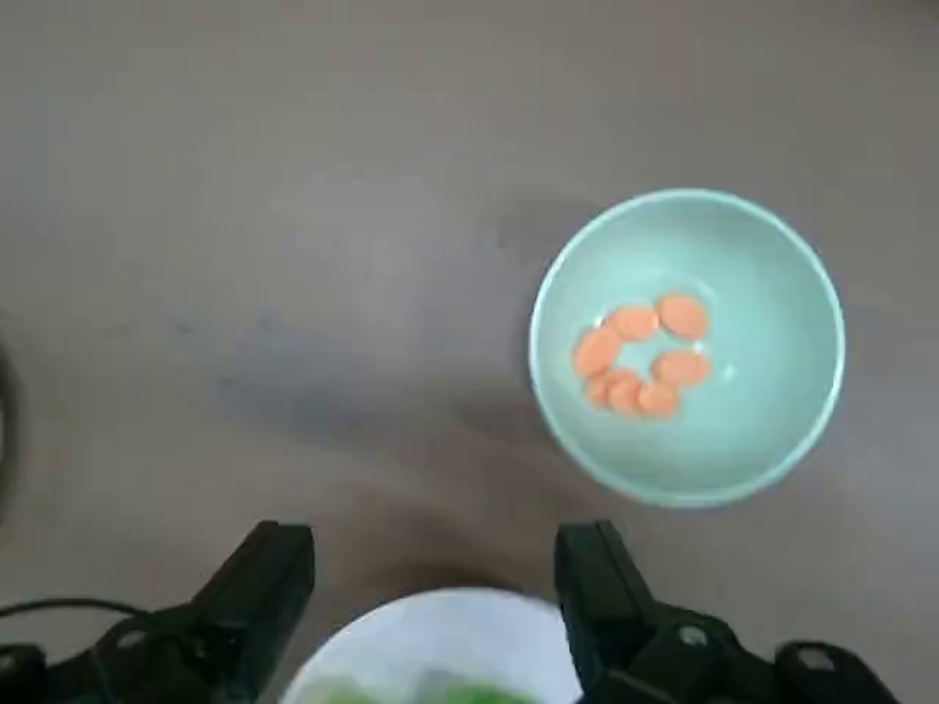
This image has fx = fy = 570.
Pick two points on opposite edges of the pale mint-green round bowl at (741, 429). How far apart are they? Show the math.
True size ≈ 12.2 cm
Opposite edges: (687, 189), (687, 506)
Size in the image = 506 - 189 = 317 px
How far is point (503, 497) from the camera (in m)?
0.272
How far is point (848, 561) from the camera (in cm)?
27.1
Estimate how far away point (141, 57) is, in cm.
27.3
